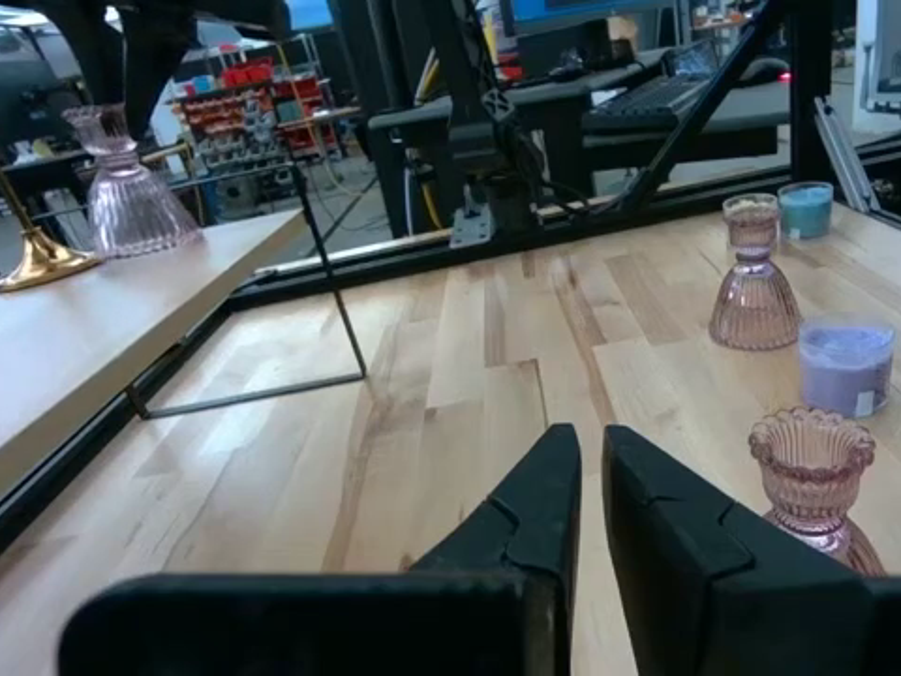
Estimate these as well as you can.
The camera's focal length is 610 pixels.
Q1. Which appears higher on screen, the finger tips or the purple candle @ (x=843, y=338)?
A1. The purple candle @ (x=843, y=338).

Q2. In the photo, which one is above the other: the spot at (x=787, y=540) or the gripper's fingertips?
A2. The gripper's fingertips.

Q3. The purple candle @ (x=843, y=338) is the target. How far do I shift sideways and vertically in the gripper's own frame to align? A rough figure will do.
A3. Right 16cm; down 6cm.

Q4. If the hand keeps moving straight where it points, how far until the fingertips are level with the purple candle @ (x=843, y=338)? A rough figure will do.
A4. 22cm.

